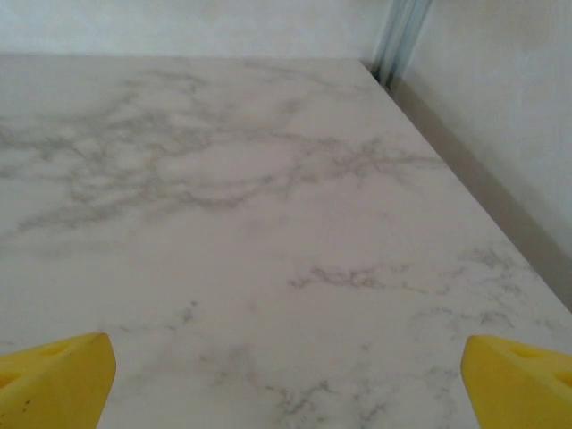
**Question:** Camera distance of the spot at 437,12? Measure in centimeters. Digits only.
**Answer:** 43.0

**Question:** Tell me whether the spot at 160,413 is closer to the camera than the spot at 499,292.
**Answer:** yes

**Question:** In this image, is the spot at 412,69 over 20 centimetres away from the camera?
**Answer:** yes

